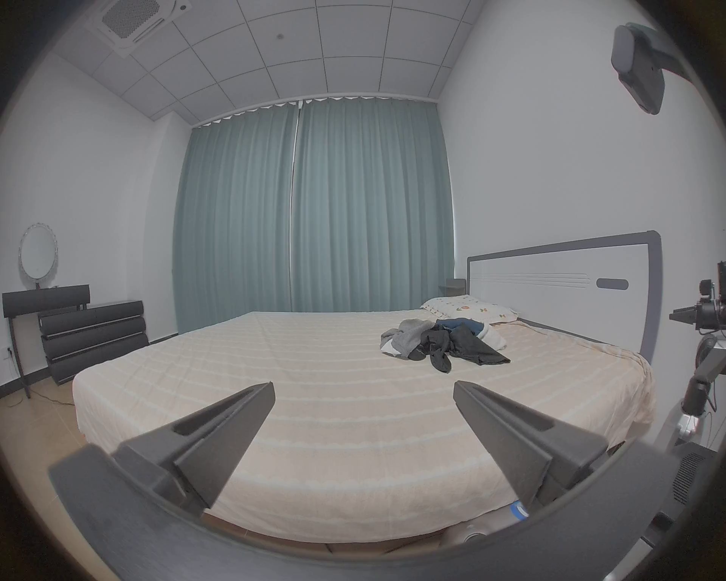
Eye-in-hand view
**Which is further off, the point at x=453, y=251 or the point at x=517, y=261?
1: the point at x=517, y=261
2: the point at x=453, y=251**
2

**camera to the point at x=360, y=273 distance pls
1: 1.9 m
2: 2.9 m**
1

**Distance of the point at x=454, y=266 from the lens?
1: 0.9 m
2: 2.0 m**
2

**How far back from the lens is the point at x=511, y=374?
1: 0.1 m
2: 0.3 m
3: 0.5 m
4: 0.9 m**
3

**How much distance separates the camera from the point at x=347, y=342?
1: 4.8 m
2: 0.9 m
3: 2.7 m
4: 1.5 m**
2

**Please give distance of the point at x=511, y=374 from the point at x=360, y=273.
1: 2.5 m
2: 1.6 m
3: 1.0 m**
2

